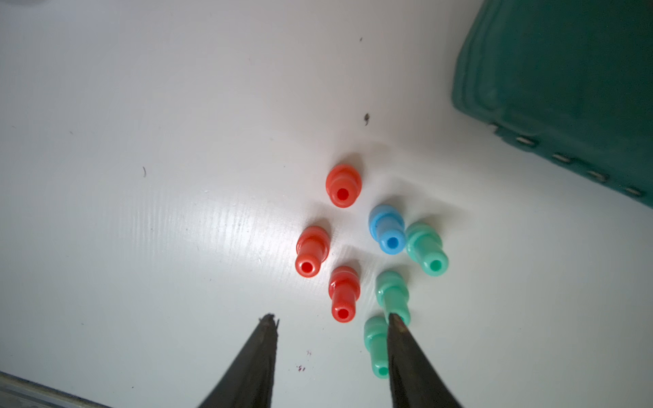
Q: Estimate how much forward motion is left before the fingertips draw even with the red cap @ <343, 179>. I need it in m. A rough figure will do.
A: Around 0.07 metres.
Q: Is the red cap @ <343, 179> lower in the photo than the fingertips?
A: No.
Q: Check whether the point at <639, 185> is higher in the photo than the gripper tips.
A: Yes.
